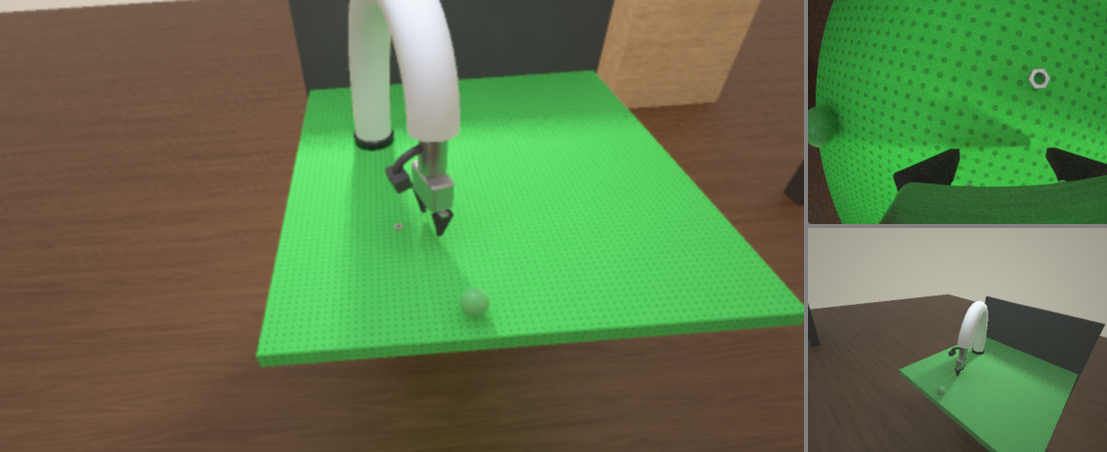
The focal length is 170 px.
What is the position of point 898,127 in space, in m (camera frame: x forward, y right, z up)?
(0.136, -0.051, -0.013)

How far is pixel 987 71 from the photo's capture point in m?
0.111

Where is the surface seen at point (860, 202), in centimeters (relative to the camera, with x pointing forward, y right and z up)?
(18.2, -14.2, -12.2)

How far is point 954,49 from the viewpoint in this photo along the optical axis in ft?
0.369

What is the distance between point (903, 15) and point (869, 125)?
102 millimetres

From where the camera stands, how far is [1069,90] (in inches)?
3.94

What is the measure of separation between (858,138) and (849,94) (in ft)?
0.147

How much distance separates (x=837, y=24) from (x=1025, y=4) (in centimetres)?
18.4

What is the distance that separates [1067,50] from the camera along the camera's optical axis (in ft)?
0.309

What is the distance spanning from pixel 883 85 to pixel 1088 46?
167 mm

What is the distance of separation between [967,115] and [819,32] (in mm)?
1771

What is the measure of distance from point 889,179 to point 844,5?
19.2 centimetres

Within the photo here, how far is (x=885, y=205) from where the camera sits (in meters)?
0.168

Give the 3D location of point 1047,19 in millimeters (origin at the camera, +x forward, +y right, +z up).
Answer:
(93, 61, 67)

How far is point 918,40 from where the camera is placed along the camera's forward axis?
0.117 m

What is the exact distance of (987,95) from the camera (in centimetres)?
11.4

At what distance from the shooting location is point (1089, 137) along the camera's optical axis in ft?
0.337

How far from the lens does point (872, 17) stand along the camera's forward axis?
0.121 meters
